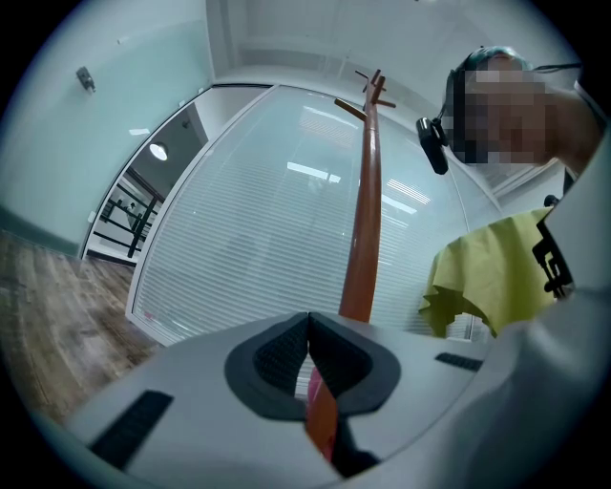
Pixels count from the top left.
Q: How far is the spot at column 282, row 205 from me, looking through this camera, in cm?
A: 63.2 cm
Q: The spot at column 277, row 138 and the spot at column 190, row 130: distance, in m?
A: 1.693 m
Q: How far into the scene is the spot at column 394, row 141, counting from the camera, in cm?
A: 90.8 cm
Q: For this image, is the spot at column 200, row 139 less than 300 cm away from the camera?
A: yes
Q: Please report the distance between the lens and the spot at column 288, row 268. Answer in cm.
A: 55.8 cm
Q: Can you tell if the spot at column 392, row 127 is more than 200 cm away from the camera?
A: no
